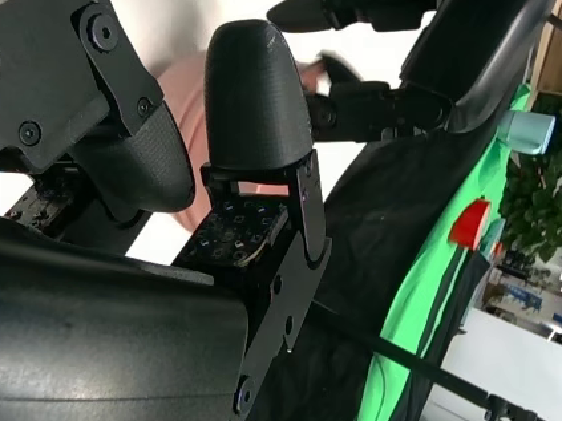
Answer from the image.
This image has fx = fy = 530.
Operator: What's farther from the viewpoint: pixel [478, 259] or pixel [440, 298]?
Robot: pixel [478, 259]
Operator: In three-dimensional space, how far apart are pixel [440, 298] and pixel [207, 12]?
Robot: ~804 mm
Operator: I'm trying to tell which is farther from the camera, pixel [207, 12] or pixel [352, 405].
Robot: pixel [352, 405]
Operator: When you look at this photo, can you tell me which of the two, pixel [340, 156] or pixel [303, 59], is positioned farther away from the camera that took it?
Robot: pixel [340, 156]
Operator: From the camera, how far is pixel [439, 72]?
Robot: ~250 mm
Operator: Give me the direct distance from pixel [478, 259] to pixel [439, 72].
Robot: ~1090 mm
